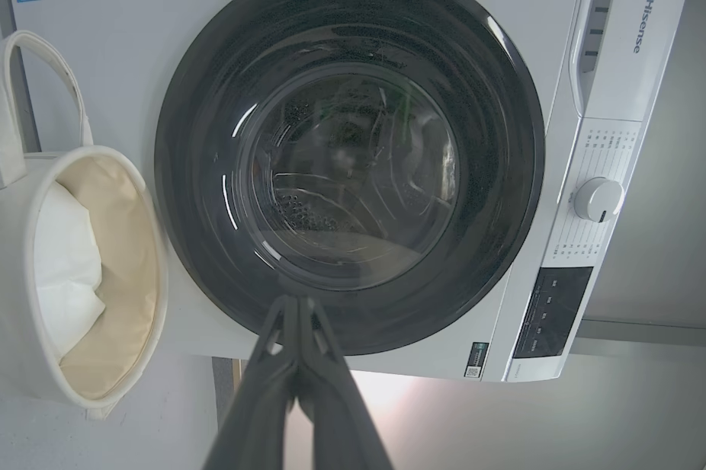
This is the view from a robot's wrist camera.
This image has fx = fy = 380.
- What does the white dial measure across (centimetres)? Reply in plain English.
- 5.0 centimeters, roughly.
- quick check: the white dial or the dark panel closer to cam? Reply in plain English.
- The white dial, it seems.
